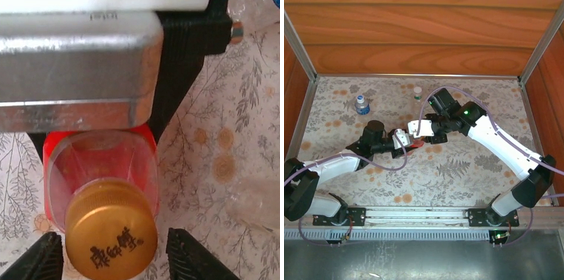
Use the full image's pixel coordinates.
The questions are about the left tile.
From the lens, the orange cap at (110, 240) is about 8.7 centimetres away.
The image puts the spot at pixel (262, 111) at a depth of 42.8 centimetres.
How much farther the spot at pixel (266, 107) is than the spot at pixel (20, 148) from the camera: 14.6 centimetres.
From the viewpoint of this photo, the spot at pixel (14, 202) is 28.1 centimetres away.
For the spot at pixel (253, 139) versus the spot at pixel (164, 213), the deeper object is the spot at pixel (253, 139).
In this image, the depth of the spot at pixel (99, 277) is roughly 8.8 centimetres.
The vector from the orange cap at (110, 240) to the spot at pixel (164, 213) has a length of 27.7 centimetres.
